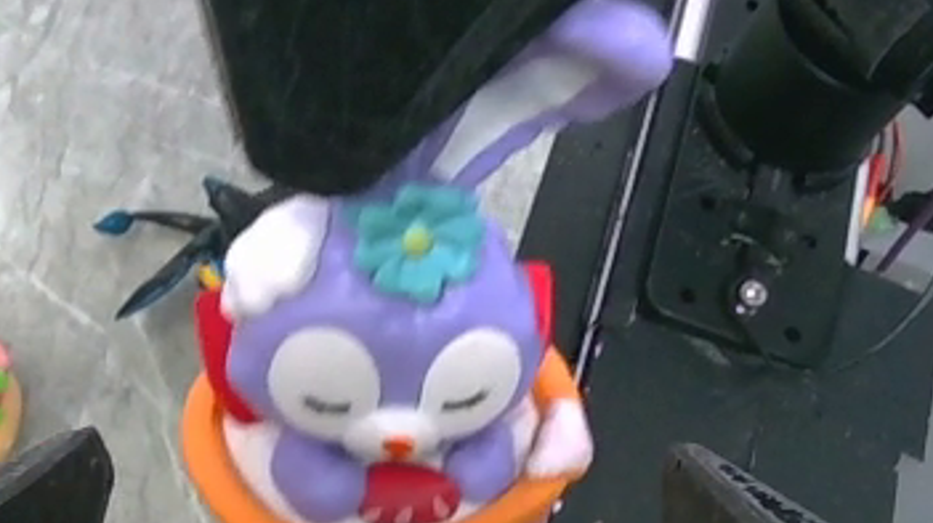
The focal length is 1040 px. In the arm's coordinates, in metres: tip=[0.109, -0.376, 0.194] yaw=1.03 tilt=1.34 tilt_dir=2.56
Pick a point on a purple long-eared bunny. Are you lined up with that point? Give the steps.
Purple long-eared bunny: at (384, 314)
Spot straight below the gripper: (377, 464)
Gap right in the picture ≈ -0.005 m
Gap up in the picture ≈ 0.001 m
Picture right, in the arm's axes = (cos(yaw), sin(yaw)) = (cos(1.03), sin(1.03)) = (0.515, 0.857)
Picture up, in the arm's axes = (-sin(yaw), cos(yaw)) = (-0.857, 0.515)
Move = gap right * picture right + gap up * picture up = -0.005 * (0.515, 0.857) + 0.001 * (-0.857, 0.515) = (-0.003, -0.004) m
New position = tip + move = (0.109, -0.376) + (-0.003, -0.004) = (0.106, -0.380) m
Length of the move = sqrt((-0.003)^2 + (-0.004)^2) = 0.005 m
Lined up (within 0.02 m)? 0.005 < 0.02, so yes
